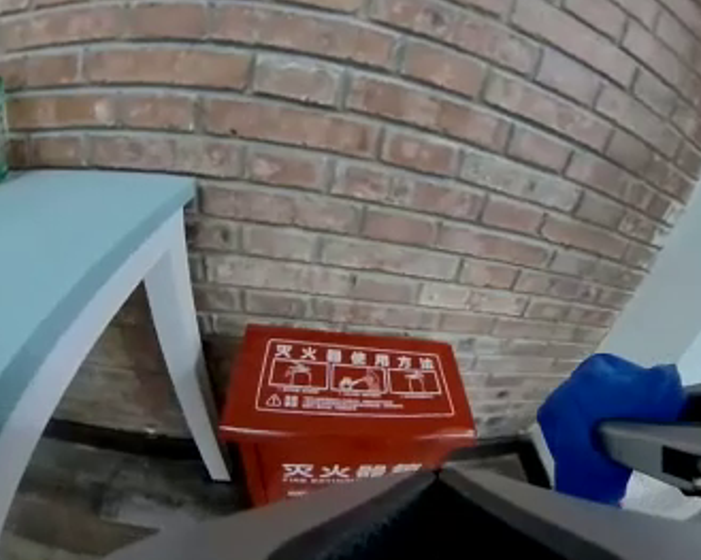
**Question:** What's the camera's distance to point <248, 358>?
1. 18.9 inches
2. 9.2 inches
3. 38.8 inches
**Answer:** 1

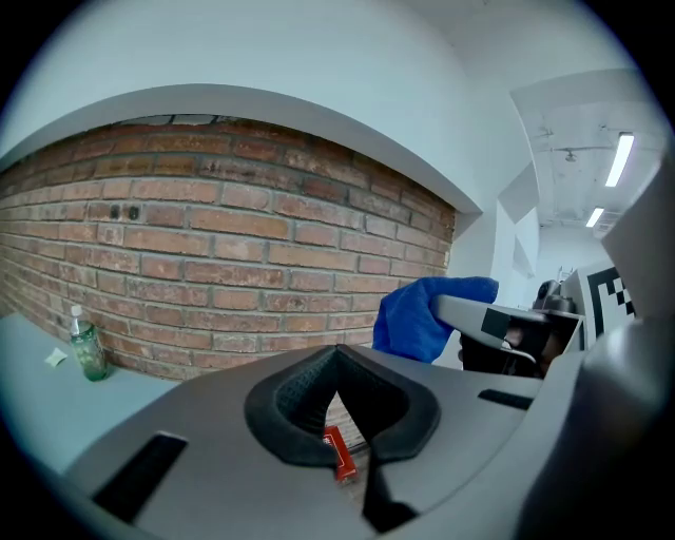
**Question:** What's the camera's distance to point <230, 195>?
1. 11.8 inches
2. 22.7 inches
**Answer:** 1

